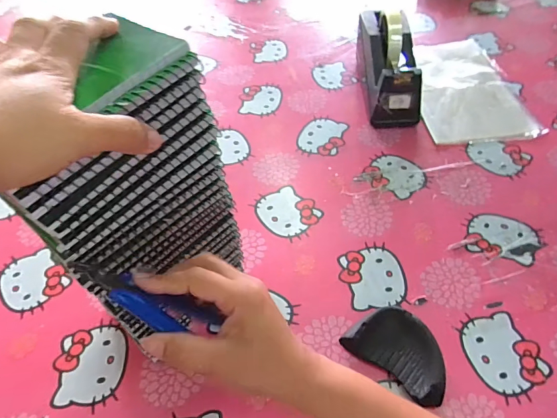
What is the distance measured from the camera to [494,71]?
668mm

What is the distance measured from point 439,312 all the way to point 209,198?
285 mm

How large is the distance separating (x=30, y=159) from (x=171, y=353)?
13.9 cm

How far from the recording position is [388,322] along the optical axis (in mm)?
402

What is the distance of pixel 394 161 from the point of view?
55.4 cm

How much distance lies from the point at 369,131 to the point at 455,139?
12.9 cm

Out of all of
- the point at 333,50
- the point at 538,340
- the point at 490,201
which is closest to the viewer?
the point at 538,340

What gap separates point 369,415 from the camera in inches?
10.34

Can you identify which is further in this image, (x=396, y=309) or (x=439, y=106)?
(x=439, y=106)

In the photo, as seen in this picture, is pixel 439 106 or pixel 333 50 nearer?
pixel 439 106

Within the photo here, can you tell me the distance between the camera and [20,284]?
1.586ft

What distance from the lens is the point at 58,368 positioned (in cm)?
41.8

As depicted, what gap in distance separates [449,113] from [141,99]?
0.53m

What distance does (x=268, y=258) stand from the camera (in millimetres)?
476

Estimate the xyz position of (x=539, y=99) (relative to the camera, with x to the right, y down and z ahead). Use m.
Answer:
(0.428, -0.179, 0.605)

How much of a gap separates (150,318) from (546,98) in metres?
0.68

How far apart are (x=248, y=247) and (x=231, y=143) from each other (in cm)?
18.9

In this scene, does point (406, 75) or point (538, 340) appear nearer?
point (538, 340)

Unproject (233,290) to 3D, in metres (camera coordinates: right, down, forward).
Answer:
(-0.030, 0.054, 0.261)

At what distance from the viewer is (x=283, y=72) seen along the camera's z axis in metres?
0.71

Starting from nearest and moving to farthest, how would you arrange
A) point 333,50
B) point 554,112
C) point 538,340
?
1. point 538,340
2. point 554,112
3. point 333,50

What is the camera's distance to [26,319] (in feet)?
1.50

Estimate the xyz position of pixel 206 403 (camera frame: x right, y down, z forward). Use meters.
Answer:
(-0.070, 0.191, 0.386)
